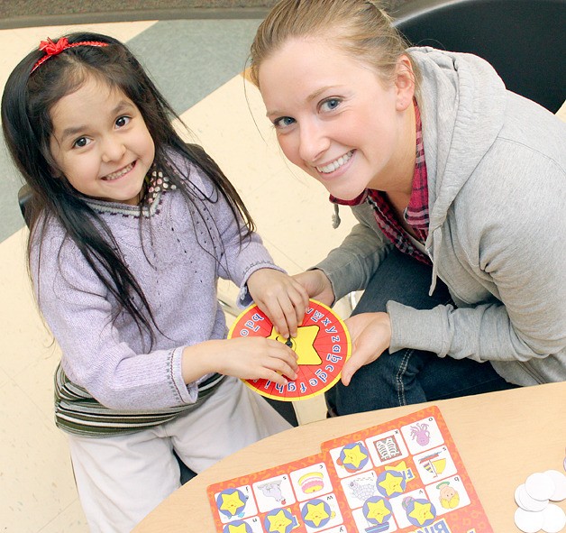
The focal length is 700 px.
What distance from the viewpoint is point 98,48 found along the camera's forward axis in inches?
45.8

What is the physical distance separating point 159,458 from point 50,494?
2.00 feet

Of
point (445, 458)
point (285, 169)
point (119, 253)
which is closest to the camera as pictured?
point (445, 458)

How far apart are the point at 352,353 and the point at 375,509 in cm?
30

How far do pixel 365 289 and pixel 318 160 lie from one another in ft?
1.59

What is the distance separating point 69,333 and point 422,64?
2.40 ft

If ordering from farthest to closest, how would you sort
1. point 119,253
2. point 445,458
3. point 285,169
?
point 285,169 > point 119,253 > point 445,458

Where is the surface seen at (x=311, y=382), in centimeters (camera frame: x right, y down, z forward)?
(4, 18, 109)

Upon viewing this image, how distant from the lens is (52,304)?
1.19 meters

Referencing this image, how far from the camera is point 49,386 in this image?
194 cm

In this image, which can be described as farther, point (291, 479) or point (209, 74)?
point (209, 74)

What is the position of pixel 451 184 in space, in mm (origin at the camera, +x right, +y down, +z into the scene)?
(251, -122, 1046)

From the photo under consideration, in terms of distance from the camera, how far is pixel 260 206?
2223 mm

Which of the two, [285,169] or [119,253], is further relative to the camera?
[285,169]

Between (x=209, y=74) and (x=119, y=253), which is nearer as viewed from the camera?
(x=119, y=253)

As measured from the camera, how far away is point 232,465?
100cm

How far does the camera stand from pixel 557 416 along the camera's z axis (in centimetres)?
98

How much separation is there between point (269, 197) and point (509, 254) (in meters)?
1.26

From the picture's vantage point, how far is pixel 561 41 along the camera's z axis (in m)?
1.29

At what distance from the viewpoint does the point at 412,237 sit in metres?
1.37

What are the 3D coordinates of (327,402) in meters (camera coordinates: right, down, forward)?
(0.10, 0.30, 1.53)

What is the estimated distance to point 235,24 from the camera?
2641mm

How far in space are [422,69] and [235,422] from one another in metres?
0.74
